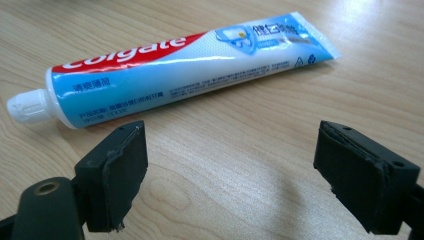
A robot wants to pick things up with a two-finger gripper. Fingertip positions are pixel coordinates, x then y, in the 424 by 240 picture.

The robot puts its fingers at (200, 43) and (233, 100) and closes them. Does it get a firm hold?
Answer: Yes

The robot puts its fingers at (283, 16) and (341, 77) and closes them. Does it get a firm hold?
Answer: No

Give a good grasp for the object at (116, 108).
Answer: [[207, 29], [246, 112]]

